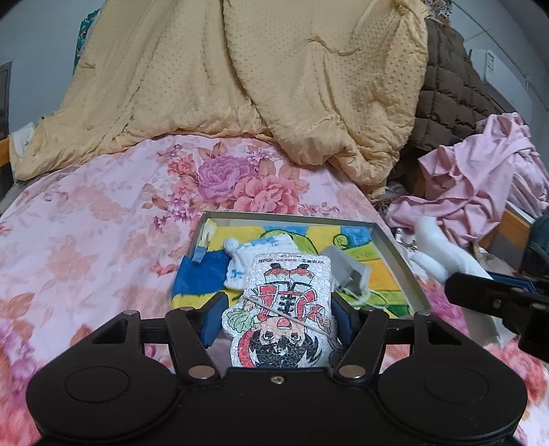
Locate the yellow quilt and estimate the distance from the camera (mm).
(240, 75), 640 millimetres
Checking: how far is pixel (193, 315) from pixel (188, 408) (mm)? Tell me briefly.
About 60 millimetres apart.
Where in the image do you see a pink floral sheet, and how far from the camera (in mm)?
(103, 213), 376 millimetres
